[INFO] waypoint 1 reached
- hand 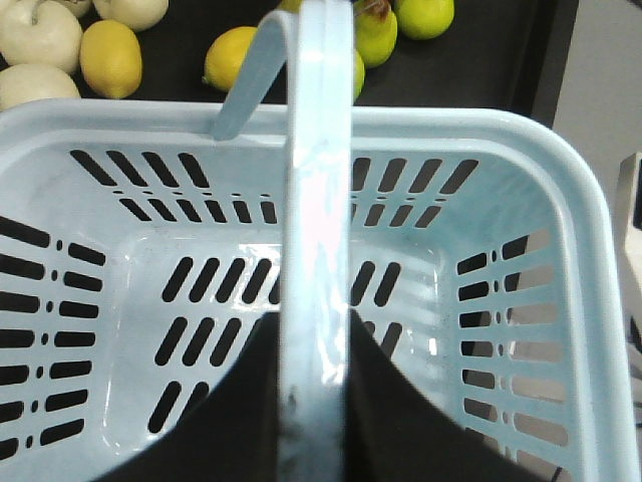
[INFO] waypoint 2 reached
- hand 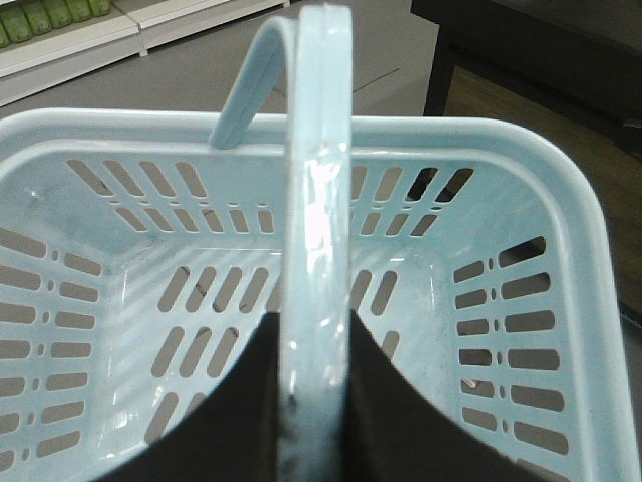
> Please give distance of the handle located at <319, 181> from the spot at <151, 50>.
2.638 m
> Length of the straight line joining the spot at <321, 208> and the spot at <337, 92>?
0.027 m
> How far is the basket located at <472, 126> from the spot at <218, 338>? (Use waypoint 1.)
0.212 m
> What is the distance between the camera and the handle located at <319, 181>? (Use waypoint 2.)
0.104 m
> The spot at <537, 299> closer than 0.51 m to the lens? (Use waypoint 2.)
yes
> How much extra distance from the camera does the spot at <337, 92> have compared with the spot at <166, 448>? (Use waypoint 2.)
0.042 m
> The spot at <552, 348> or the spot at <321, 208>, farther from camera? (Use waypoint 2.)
the spot at <552, 348>
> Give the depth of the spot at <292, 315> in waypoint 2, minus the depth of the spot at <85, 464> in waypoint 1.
-0.194 m
